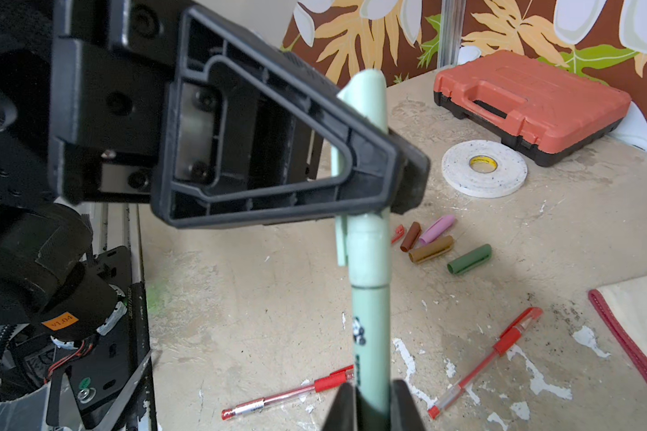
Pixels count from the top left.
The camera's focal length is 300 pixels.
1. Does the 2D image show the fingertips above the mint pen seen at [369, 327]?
no
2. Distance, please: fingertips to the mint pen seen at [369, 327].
1.0 in
